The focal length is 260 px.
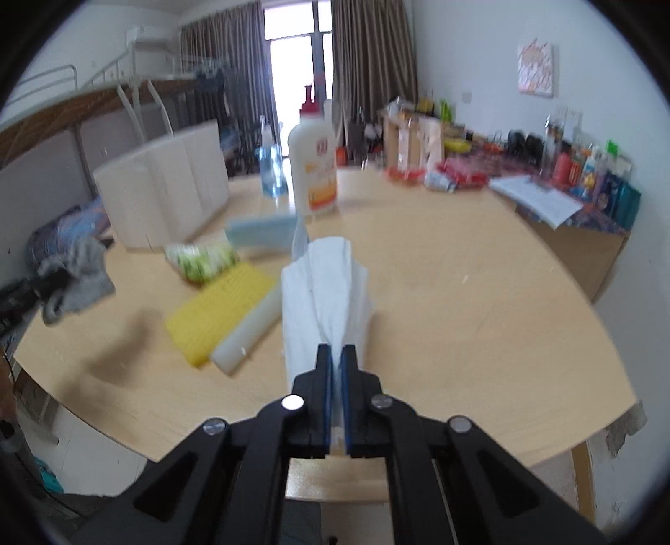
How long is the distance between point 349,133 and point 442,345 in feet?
10.995

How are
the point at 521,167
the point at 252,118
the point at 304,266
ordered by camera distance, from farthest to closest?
the point at 252,118
the point at 521,167
the point at 304,266

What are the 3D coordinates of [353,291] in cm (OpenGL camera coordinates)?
(1.0, -0.3, -14.8)

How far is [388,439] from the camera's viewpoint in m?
0.065

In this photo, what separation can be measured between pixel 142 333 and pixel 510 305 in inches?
15.07

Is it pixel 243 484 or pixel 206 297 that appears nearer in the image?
pixel 243 484

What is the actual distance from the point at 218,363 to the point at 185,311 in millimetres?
74

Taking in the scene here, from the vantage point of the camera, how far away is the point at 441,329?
0.667 feet

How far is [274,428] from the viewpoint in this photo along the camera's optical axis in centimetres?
6.4

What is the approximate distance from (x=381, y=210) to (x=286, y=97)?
12.115 feet

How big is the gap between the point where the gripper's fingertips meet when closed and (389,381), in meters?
0.066

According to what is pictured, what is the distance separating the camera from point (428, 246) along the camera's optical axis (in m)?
0.297

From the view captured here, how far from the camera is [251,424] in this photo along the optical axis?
0.070 m

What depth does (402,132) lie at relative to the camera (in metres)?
1.551

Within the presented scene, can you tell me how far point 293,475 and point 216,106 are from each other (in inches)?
164.94

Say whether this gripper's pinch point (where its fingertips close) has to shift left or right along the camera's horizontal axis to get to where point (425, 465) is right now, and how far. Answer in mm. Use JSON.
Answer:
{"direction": "right", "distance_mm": 21}

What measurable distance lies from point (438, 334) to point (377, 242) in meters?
0.146

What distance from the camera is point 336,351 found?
0.387 ft

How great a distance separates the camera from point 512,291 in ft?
0.757

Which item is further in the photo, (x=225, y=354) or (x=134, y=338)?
(x=134, y=338)

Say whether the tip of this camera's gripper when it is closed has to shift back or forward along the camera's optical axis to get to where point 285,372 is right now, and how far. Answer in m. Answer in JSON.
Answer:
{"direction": "forward", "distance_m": 0.053}

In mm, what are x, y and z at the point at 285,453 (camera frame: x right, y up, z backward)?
(-14, -48, -61)

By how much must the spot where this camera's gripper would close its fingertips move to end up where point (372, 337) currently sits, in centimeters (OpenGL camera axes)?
(2.9, -0.5, -7.4)

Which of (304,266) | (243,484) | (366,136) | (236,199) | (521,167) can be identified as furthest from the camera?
(366,136)

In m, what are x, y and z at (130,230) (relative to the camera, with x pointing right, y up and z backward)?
(-0.335, 0.090, -0.313)

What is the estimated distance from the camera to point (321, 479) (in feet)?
0.402

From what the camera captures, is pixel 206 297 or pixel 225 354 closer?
pixel 225 354
